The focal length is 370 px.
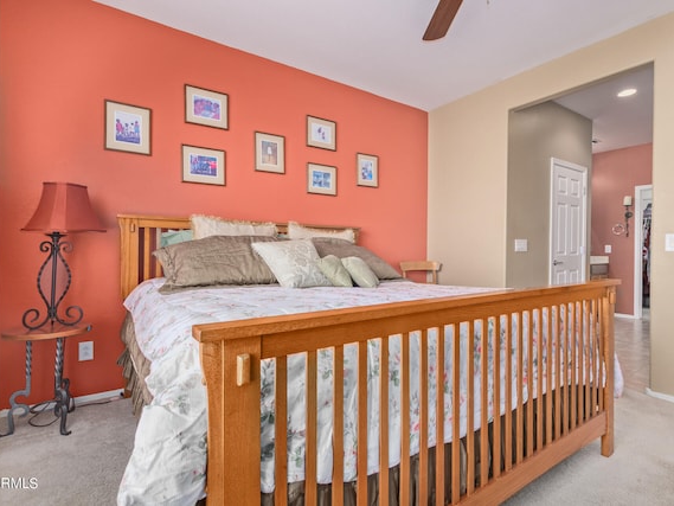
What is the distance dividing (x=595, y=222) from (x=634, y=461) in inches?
202

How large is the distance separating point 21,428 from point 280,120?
2657mm

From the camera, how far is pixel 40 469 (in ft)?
5.32

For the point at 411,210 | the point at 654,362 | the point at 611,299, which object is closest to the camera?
the point at 611,299

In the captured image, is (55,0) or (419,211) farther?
(419,211)

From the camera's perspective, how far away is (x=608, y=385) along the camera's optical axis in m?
1.77

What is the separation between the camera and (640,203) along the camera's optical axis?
541 cm

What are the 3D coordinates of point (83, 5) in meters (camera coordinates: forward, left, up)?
(2.36, 1.61, 1.57)

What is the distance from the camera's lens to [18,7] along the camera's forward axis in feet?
7.13

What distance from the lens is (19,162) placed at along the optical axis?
2.16 m

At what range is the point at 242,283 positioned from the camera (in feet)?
7.19

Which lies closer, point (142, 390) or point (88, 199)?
point (142, 390)

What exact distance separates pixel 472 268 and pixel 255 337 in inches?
134

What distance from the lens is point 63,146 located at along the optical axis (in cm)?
229

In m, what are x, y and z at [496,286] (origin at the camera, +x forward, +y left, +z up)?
(3.60, -1.54, -0.32)

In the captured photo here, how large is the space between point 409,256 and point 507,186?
3.90ft

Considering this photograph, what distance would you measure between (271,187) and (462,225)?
2.02 meters

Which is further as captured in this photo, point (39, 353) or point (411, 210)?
point (411, 210)

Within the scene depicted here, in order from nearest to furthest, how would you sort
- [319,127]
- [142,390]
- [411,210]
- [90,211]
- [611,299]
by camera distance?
[142,390]
[611,299]
[90,211]
[319,127]
[411,210]

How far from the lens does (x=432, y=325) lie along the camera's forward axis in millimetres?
1080

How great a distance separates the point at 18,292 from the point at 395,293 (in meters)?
2.18

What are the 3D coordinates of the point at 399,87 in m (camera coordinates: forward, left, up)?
(3.62, -0.61, 1.61)

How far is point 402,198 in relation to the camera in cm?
401
